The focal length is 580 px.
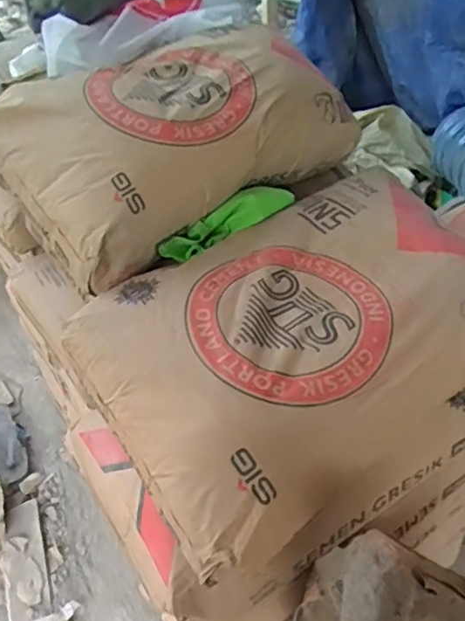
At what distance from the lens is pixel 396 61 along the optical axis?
2.37 meters

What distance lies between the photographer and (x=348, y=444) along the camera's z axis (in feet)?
2.06

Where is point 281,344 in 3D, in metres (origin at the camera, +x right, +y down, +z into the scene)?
(0.057, 0.040, 0.673)

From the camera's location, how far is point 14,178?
85.1cm

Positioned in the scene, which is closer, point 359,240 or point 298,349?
point 298,349

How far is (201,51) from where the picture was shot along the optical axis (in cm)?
92.3

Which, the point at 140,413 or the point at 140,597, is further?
the point at 140,597

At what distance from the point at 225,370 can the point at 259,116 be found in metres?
0.40

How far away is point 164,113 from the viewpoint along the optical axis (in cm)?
79.3

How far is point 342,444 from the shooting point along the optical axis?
0.63m

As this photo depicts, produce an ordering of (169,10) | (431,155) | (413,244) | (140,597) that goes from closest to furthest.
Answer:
(413,244), (169,10), (140,597), (431,155)

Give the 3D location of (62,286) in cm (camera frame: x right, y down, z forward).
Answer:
(-31.4, -4.3, 104.9)

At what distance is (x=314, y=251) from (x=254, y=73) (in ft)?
0.97

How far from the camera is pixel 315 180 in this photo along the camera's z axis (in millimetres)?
1010

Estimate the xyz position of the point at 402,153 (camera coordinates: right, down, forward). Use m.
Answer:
(0.647, -0.598, 2.230)

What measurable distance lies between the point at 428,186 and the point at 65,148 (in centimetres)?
179.4

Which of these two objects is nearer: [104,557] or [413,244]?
[413,244]

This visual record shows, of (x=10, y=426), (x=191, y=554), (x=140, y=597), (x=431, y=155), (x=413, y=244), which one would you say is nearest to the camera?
(x=191, y=554)

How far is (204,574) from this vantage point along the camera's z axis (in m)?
0.58

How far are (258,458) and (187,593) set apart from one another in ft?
0.65

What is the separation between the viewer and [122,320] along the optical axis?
0.70m

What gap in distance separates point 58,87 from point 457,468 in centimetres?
82.1

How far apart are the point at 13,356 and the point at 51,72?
3.631 ft
